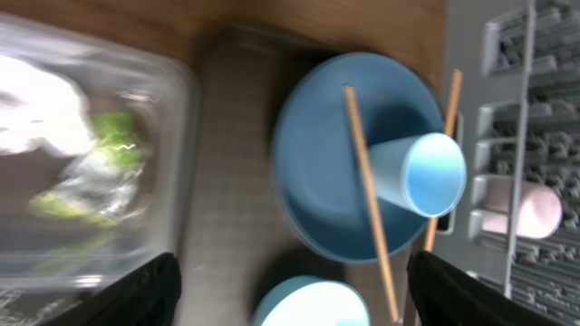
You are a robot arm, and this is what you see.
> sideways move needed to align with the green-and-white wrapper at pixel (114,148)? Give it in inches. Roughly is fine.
Just about 5 in left.
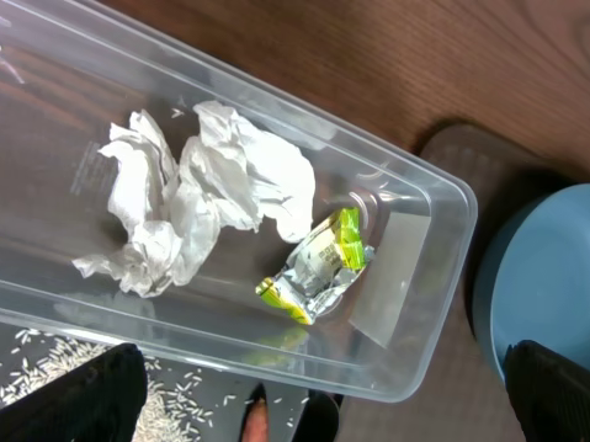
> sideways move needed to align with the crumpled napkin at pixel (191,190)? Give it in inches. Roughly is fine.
Just about 3 in left.
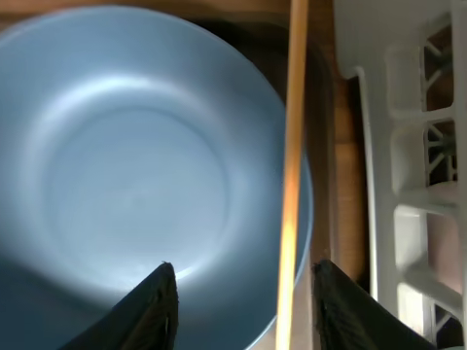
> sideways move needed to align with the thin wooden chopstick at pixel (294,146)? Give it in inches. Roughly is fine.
Just about 1 in right.
